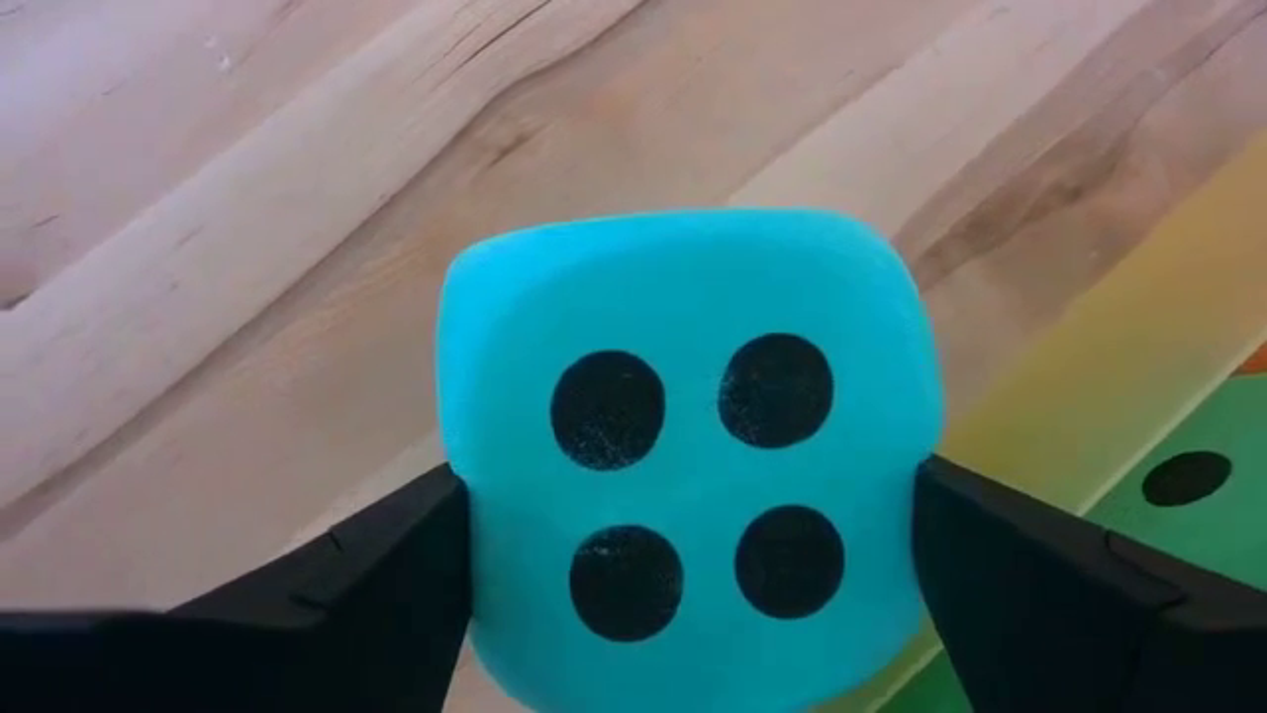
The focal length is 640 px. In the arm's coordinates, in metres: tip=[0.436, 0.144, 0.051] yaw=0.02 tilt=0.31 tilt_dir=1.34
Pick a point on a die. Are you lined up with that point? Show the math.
Die: at (687, 379)
Spot straight below the gripper: (698, 473)
Error right in the image ≈ -0.005 m
Error up in the image ≈ 0.018 m
Image right, in the arm's axes = (cos(yaw), sin(yaw)) = (cos(0.02), sin(0.02)) = (1.000, 0.020)
Image up, in the arm's axes = (-sin(yaw), cos(yaw)) = (-0.020, 1.000)
Move = error right · image right + error up · image up = -0.005 · (1.000, 0.020) + 0.018 · (-0.020, 1.000) = (-0.005, 0.018) m
Target = tip + move = (0.436, 0.144) + (-0.005, 0.018) = (0.431, 0.162) m
Distance to move = √((-0.005)² + 0.018²) = 0.019 m
Lined up (within 0.02 m)? 0.019 < 0.02, so yes
